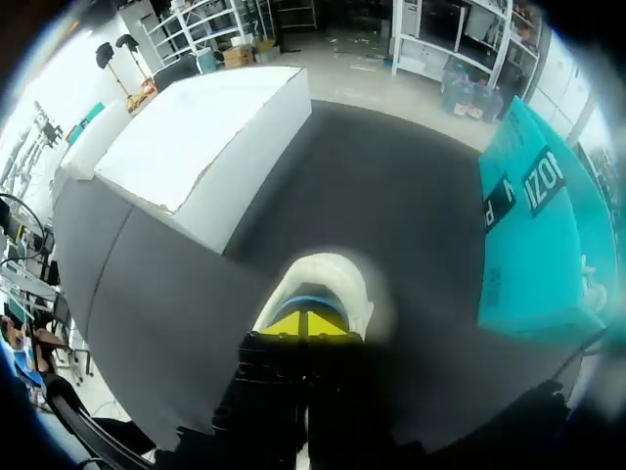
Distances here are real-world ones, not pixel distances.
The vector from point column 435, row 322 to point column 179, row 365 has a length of 12 in.
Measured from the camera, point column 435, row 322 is 7 in away.
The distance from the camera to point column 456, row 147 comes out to 11 in.
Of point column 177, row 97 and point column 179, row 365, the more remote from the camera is point column 177, row 97.
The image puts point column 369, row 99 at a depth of 59 in.
